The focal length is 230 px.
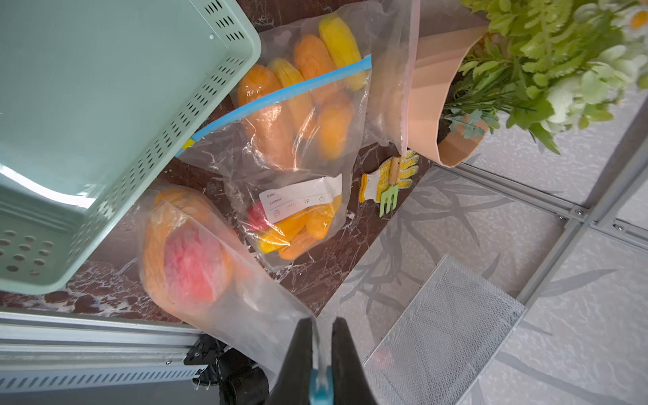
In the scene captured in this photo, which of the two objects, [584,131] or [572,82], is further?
[584,131]

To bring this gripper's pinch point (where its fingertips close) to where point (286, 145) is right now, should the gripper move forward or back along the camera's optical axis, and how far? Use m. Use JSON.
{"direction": "forward", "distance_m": 0.248}

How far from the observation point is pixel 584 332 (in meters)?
0.483

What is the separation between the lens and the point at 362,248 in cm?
72.2

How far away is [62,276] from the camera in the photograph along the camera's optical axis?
0.235 meters

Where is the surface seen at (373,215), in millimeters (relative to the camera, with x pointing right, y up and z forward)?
(152, -38, 676)

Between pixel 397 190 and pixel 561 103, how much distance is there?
0.445m

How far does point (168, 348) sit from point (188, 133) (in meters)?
0.432

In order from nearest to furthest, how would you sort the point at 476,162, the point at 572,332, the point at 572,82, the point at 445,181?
1. the point at 572,82
2. the point at 572,332
3. the point at 476,162
4. the point at 445,181

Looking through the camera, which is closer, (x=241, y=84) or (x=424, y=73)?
(x=241, y=84)

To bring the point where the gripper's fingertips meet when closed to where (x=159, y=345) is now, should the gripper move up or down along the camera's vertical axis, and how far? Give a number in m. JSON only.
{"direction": "down", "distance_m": 0.208}

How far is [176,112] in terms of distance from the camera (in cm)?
29.4

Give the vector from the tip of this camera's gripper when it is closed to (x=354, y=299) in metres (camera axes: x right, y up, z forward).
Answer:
(0.109, -0.260, 0.675)

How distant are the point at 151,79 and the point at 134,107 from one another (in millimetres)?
37

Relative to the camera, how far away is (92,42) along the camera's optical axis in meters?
0.231

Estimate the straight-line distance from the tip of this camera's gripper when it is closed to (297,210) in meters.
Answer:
0.292

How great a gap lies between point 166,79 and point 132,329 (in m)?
0.390

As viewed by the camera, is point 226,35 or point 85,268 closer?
point 226,35

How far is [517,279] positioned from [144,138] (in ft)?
2.692

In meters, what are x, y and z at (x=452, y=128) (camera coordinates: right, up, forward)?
(0.245, 0.130, 0.428)

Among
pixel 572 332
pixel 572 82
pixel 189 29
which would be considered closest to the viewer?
pixel 572 82

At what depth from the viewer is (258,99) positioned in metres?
0.274

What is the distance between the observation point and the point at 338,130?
36.5 cm

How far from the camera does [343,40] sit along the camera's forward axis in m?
0.339

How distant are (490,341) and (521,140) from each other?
0.444 m

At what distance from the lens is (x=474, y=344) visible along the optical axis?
0.545 m

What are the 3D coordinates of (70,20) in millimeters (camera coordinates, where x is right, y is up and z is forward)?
(-243, 163, 218)
